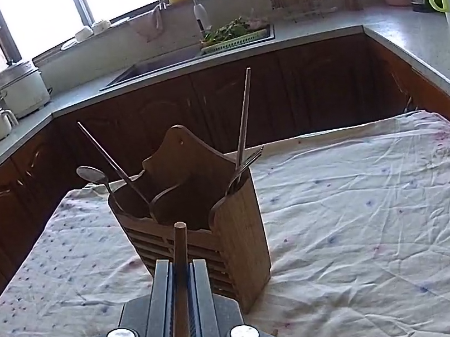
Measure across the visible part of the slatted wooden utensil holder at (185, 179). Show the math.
Actual span ≈ 18.3 cm
Opposite edges: (135, 179), (270, 267)
Span in pixels = √((270 - 135)² + (267 - 179)²) = 161 px
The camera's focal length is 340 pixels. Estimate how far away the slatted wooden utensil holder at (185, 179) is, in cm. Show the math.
Distance from the camera = focal length × actual span / span in pixels = 340 × 18.3 / 161 = 38.6 cm
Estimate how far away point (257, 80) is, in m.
1.26
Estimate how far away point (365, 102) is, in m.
1.17
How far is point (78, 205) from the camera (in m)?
0.69
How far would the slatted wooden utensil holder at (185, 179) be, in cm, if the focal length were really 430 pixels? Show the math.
Distance from the camera = focal length × actual span / span in pixels = 430 × 18.3 / 161 = 48.9 cm
